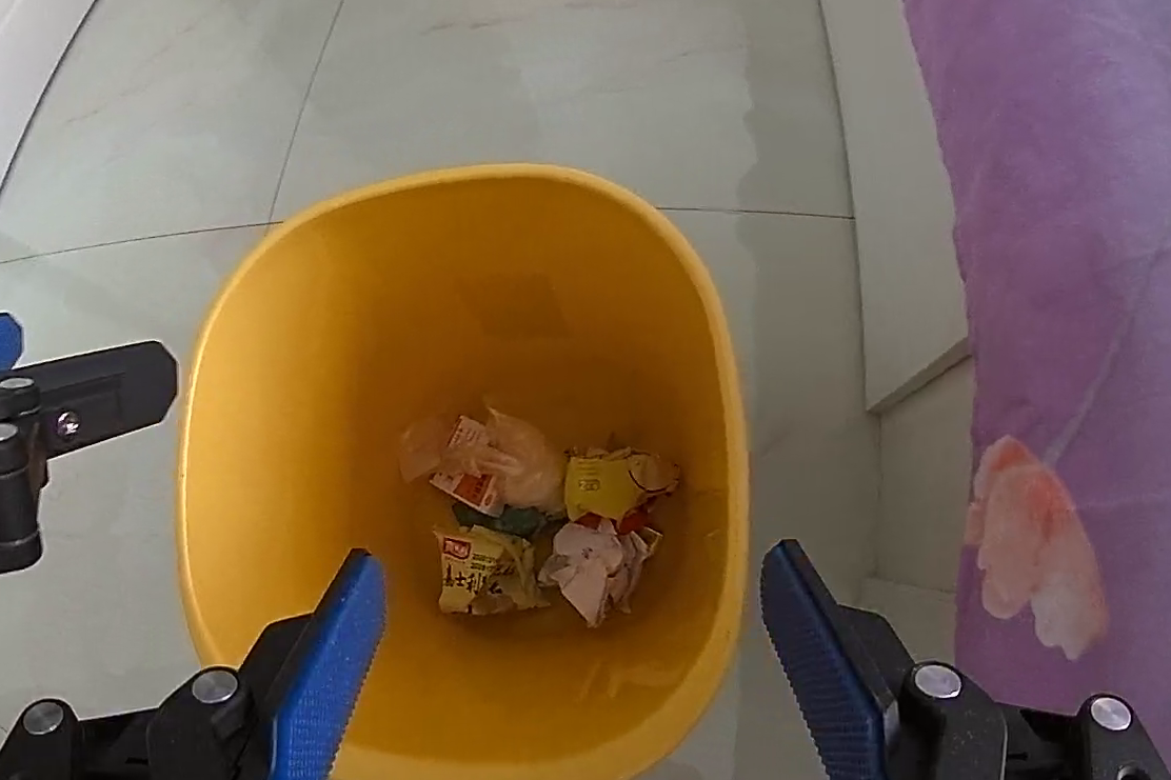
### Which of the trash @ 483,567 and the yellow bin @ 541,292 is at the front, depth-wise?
yellow bin

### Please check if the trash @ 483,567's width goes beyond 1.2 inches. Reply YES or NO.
YES.

